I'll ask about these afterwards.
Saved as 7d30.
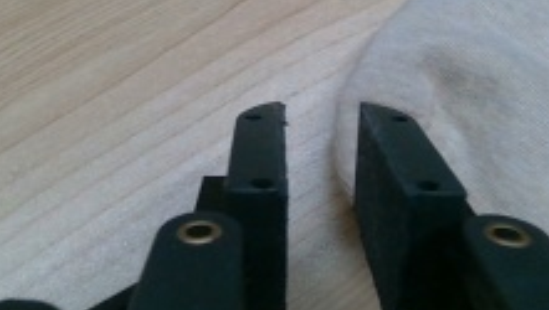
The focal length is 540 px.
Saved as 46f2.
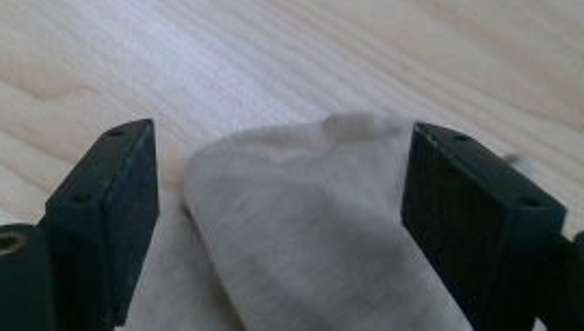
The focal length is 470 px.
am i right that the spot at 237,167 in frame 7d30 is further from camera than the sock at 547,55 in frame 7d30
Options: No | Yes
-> No
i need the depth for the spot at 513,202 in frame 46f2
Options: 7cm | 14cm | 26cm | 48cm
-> 7cm
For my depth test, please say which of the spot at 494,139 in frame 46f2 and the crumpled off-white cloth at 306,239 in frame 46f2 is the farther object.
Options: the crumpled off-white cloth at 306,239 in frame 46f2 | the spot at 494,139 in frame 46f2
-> the spot at 494,139 in frame 46f2
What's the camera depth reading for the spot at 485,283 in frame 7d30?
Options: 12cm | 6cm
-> 6cm
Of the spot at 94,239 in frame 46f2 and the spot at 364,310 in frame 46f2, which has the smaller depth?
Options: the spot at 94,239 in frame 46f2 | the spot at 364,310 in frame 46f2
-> the spot at 94,239 in frame 46f2
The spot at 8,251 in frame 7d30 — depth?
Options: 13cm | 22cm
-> 13cm
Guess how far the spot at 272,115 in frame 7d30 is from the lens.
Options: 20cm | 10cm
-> 10cm
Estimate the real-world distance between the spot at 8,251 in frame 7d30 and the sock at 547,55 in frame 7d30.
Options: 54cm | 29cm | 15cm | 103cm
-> 15cm
